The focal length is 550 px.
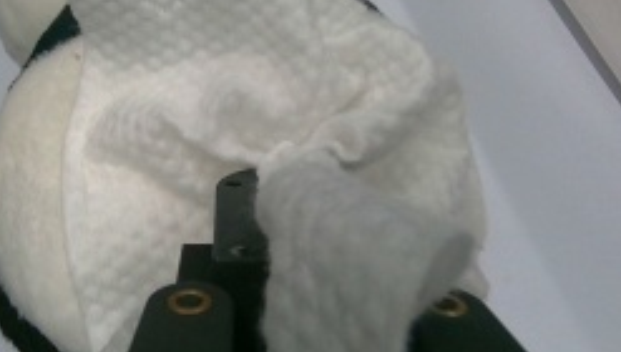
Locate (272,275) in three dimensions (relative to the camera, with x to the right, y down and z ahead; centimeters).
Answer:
(-0.6, 1.4, 7.9)

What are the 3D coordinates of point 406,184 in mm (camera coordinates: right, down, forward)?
(18, 2, 110)

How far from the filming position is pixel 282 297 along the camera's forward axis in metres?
0.076

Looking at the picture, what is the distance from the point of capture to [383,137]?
0.343 feet

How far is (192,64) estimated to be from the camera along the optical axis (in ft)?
0.388

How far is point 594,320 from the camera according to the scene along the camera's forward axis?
24.8 cm

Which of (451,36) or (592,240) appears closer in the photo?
(592,240)

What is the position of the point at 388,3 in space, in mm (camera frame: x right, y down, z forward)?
(41, -94, 307)

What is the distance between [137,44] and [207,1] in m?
0.019

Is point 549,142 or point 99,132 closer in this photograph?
point 99,132

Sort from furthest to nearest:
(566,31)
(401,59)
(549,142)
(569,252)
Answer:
(566,31), (549,142), (569,252), (401,59)

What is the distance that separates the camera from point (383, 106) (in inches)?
4.16

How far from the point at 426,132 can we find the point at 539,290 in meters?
0.167

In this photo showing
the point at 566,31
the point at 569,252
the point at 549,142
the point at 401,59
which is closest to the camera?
the point at 401,59

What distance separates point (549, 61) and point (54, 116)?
0.268 m

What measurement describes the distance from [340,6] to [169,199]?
0.054 metres

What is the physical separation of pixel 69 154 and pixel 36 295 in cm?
3.0

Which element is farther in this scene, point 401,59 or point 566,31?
point 566,31

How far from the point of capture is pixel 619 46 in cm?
29.6

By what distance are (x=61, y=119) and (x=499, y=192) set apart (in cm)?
20.8

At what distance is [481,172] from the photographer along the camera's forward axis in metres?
0.271

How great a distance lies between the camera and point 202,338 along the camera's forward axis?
65 millimetres

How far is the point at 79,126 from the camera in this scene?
0.371ft
